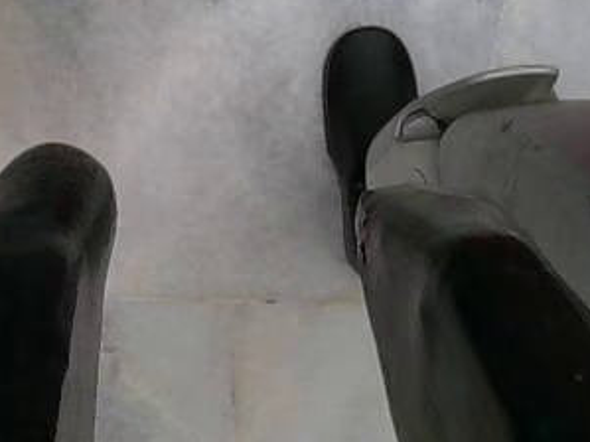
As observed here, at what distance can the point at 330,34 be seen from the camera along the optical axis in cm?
61.1

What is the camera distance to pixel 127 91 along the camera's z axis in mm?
613

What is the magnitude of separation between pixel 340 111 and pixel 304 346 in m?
0.190

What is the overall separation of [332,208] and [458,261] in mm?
557

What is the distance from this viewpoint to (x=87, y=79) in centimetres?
61.1

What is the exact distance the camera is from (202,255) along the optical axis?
0.638 meters

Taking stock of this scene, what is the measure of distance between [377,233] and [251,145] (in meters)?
0.530

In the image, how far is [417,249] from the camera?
0.084 metres

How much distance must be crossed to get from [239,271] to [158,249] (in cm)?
6.7

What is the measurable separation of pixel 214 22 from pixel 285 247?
0.603ft

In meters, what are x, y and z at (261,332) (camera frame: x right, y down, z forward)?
(-0.028, 0.088, 0.651)

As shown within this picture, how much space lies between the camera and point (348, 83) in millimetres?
595

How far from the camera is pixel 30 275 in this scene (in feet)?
0.226

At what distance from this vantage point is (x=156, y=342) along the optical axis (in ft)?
2.135

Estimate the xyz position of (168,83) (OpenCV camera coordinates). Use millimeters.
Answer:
(-98, -107, 613)

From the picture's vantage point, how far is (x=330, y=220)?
63.5cm

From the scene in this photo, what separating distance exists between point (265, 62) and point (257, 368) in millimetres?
244

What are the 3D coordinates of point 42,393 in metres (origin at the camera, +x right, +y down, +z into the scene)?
(-0.019, 0.013, 0.059)
